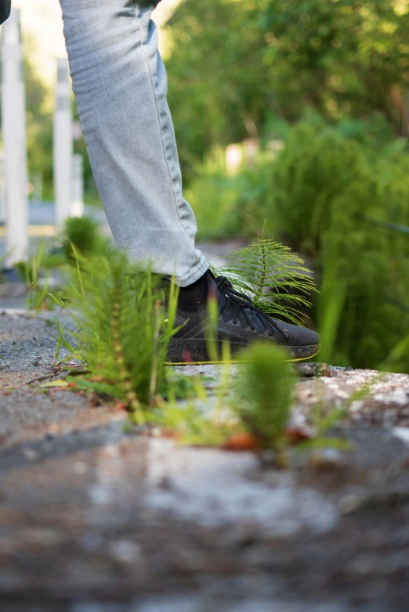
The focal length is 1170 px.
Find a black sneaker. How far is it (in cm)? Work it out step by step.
Location: (231, 325)
Edge pixels: (176, 318), (319, 338)
Span in the image = sqrt((319 - 176)**2 + (338 - 318)**2) = 144 px
True span ~ 27.4 cm
Depth = focal length * true span / span in the image = 1170 * 27.4 / 144 = 222.6 cm
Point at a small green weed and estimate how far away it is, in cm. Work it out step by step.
Location: (266, 397)
Edge pixels: (264, 343), (278, 464)
Span in the image = sqrt((278 - 264)**2 + (464 - 343)**2) = 122 px
True span ~ 17.2 cm
Depth = focal length * true span / span in the image = 1170 * 17.2 / 122 = 165.0 cm
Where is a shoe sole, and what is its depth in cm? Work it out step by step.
Location: (200, 350)
Edge pixels: (168, 353), (318, 351)
Span in the image = sqrt((318 - 168)**2 + (353 - 351)**2) = 150 px
True span ~ 28.2 cm
Depth = focal length * true span / span in the image = 1170 * 28.2 / 150 = 220.0 cm
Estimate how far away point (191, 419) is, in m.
1.706
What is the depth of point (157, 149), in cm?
215.9
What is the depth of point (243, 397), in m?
1.683
